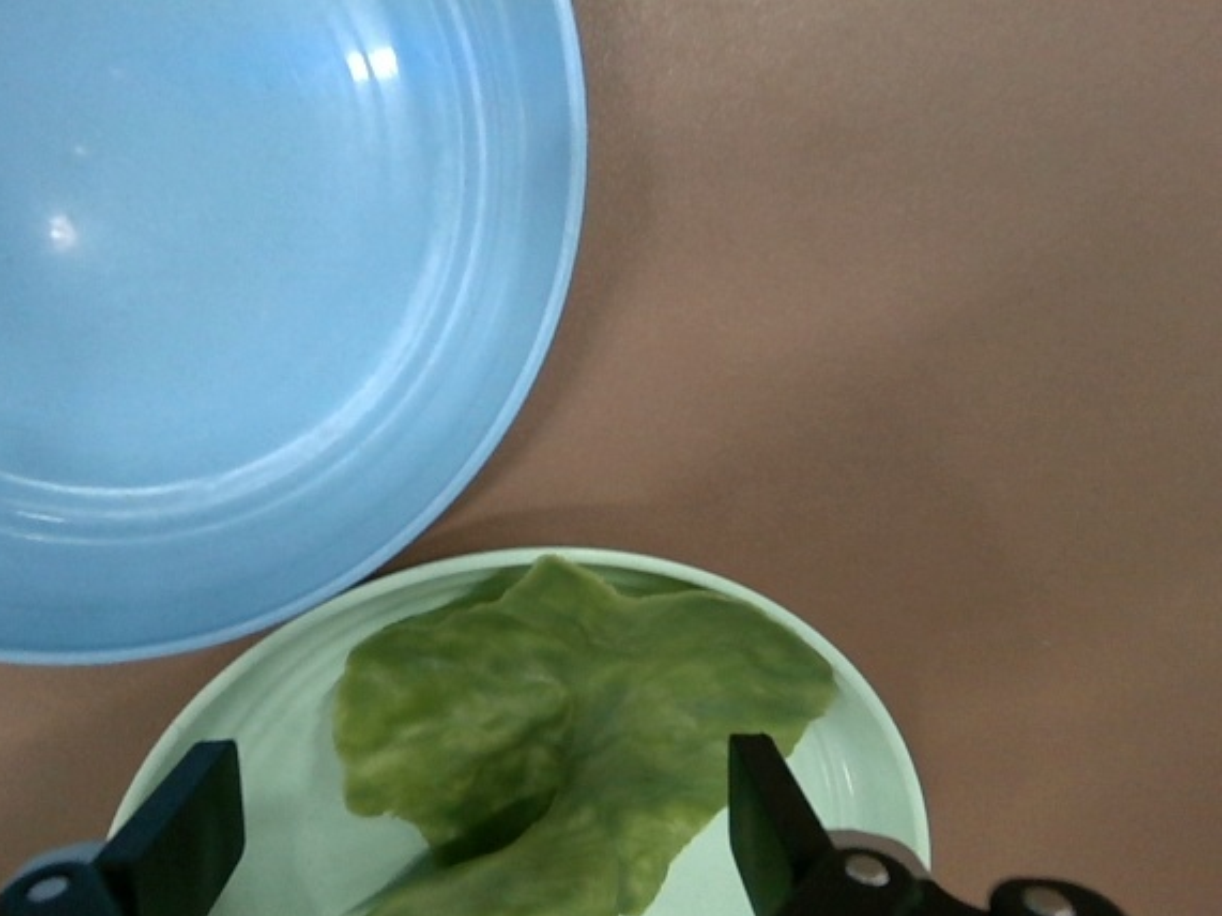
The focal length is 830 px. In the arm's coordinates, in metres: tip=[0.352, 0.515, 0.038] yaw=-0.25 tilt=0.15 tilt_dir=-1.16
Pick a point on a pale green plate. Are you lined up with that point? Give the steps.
Pale green plate: pixel (315, 859)
Going straight down, the gripper lands at: (482, 670)
Error right in the picture ≈ -0.043 m
Error up in the picture ≈ -0.050 m
Picture right, in the arm's axes = (cos(yaw), sin(yaw)) = (cos(-0.25), sin(-0.25)) = (0.969, -0.247)
Picture up, in the arm's axes = (-sin(yaw), cos(yaw)) = (0.247, 0.969)
Move = error right · picture right + error up · picture up = -0.043 · (0.969, -0.247) + (-0.050) · (0.247, 0.969) = (-0.054, -0.038) m
Goal = tip + move = (0.352, 0.515) + (-0.054, -0.038) = (0.298, 0.477) m
Length of the move = √((-0.054)² + (-0.038)²) = 0.066 m
Lined up (within 0.02 m)? 0.066 ≥ 0.02, so no
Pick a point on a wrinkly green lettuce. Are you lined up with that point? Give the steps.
Wrinkly green lettuce: pixel (548, 722)
Going straight down, the gripper lands at: (482, 670)
Error right in the picture ≈ 0.015 m
Error up in the picture ≈ -0.015 m
Picture right, in the arm's axes = (cos(yaw), sin(yaw)) = (cos(-0.25), sin(-0.25)) = (0.969, -0.247)
Picture up, in the arm's axes = (-sin(yaw), cos(yaw)) = (0.247, 0.969)
Move = error right · picture right + error up · picture up = 0.015 · (0.969, -0.247) + (-0.015) · (0.247, 0.969) = (0.011, -0.018) m
Goal = tip + move = (0.352, 0.515) + (0.011, -0.018) = (0.363, 0.497) m
Length of the move = √(0.011² + (-0.018)²) = 0.021 m
Lined up (within 0.02 m)? 0.021 ≥ 0.02, so no
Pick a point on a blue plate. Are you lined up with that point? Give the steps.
Blue plate: pixel (217, 202)
Going straight down, the gripper lands at: (482, 670)
Error right in the picture ≈ -0.052 m
Error up in the picture ≈ 0.106 m
Picture right, in the arm's axes = (cos(yaw), sin(yaw)) = (cos(-0.25), sin(-0.25)) = (0.969, -0.247)
Picture up, in the arm's axes = (-sin(yaw), cos(yaw)) = (0.247, 0.969)
Move = error right · picture right + error up · picture up = -0.052 · (0.969, -0.247) + 0.106 · (0.247, 0.969) = (-0.024, 0.116) m
Goal = tip + move = (0.352, 0.515) + (-0.024, 0.116) = (0.328, 0.631) m
Length of the move = √((-0.024)² + 0.116²) = 0.118 m
Lined up (within 0.02 m)? 0.118 ≥ 0.02, so no
